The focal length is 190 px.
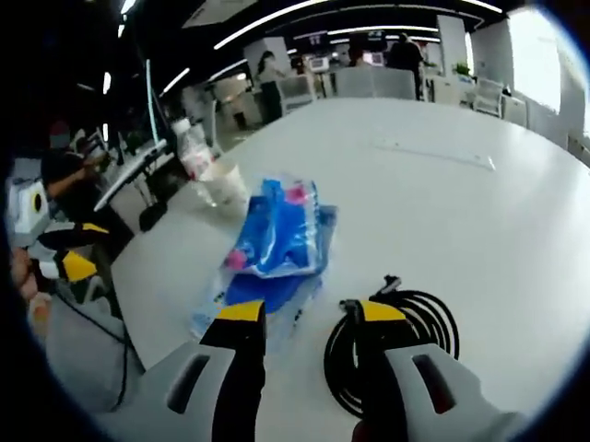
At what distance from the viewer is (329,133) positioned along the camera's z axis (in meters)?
0.500

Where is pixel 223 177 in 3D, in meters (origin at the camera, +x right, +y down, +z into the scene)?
(-0.115, -0.053, 0.258)

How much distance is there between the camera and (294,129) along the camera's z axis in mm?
599

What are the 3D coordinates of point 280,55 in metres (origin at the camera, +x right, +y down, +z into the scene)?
(-0.446, -2.979, 2.750)

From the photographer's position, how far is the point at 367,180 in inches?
12.10

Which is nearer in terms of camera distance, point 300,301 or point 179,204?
point 300,301

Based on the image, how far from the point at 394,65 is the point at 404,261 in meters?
2.714

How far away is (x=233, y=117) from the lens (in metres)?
3.970

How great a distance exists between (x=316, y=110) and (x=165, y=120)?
60.6cm

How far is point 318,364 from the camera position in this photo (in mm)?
132

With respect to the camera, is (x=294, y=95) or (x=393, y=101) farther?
(x=294, y=95)

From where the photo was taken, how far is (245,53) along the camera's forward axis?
9.879ft

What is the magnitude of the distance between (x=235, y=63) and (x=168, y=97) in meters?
1.784

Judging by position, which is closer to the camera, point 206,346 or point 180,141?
point 206,346

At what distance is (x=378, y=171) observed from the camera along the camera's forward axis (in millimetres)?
319

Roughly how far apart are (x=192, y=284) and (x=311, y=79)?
2.620 metres

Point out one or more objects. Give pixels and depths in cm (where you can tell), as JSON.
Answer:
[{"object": "cable", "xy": [447, 329]}, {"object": "blue packet", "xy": [277, 244], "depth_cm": 20.0}]

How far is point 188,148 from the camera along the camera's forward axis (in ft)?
0.908
